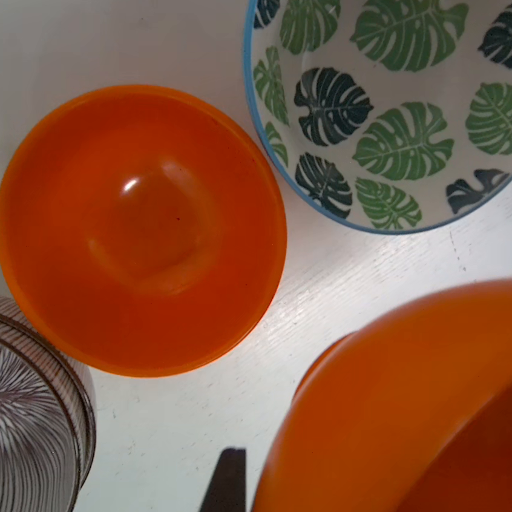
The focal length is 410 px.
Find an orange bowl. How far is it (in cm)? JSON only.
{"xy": [143, 219], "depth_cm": 19.2}
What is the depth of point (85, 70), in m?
0.193
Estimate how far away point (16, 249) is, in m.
0.154
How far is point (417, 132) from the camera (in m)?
0.194
